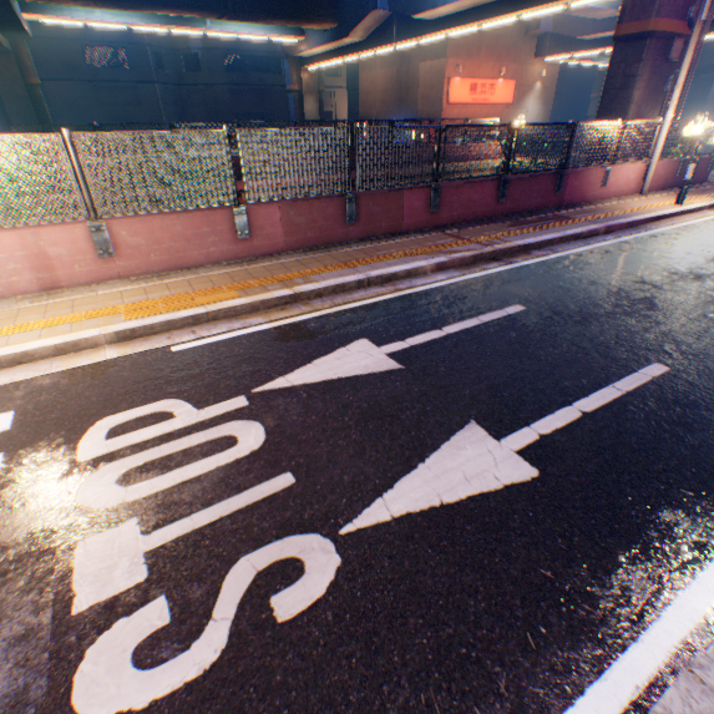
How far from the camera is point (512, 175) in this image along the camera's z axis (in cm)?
1029

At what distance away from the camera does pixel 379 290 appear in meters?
7.00

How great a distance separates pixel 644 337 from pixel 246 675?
593 centimetres

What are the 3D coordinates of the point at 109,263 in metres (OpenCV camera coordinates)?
(-4.20, -1.59, 6.83)

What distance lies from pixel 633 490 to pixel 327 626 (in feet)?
8.53

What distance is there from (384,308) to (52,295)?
530 cm

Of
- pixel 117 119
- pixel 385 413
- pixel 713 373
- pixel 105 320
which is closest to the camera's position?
pixel 385 413

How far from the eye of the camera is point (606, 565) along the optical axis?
2667 millimetres

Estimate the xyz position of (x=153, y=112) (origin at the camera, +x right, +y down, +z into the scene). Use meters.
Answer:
(-20.45, -24.63, 40.49)

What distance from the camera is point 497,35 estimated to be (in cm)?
2888

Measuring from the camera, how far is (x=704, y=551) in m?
2.73

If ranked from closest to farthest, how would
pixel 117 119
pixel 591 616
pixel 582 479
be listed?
pixel 591 616, pixel 582 479, pixel 117 119

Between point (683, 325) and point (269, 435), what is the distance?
5.96 meters

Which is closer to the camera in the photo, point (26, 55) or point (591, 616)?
point (591, 616)

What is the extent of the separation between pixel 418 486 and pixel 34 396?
4299mm

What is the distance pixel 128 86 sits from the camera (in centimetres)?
3870

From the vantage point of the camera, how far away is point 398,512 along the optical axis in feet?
10.0

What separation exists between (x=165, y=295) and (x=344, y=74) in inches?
2084

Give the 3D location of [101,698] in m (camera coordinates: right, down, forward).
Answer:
(-1.34, 1.79, 2.12)

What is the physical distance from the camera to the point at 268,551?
9.23 feet

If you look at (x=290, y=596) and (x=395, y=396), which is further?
(x=395, y=396)

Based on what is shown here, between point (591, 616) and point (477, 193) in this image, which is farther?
point (477, 193)

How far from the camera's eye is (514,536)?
9.40ft
